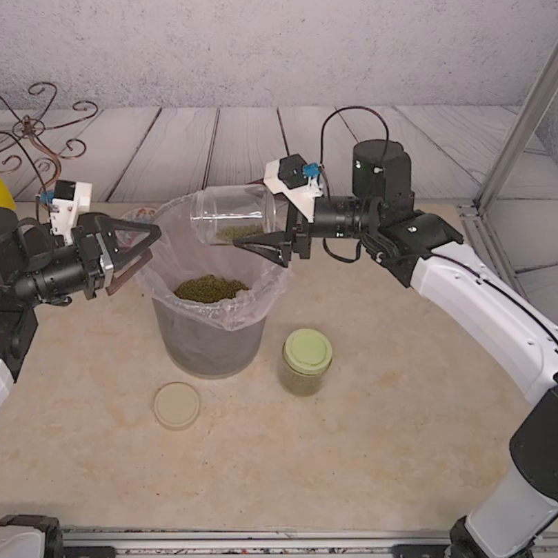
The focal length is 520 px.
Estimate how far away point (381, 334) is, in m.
1.002
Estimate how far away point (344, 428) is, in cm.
89.4
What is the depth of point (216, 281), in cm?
99.9
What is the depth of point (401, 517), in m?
0.800
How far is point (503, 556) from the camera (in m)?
0.615
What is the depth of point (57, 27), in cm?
95.0
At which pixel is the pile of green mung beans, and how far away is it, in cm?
(210, 288), 99.8 cm
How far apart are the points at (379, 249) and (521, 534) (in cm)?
34.7
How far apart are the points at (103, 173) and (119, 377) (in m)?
0.486
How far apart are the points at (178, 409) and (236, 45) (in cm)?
67.1
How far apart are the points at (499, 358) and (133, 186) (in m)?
0.907
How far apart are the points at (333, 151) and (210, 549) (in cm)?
81.3
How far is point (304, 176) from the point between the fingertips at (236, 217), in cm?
13.6
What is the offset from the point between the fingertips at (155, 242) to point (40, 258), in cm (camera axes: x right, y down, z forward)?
-12.7, 1.9, -6.3
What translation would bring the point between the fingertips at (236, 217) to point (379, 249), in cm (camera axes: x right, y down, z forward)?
16.1, 4.2, -11.7
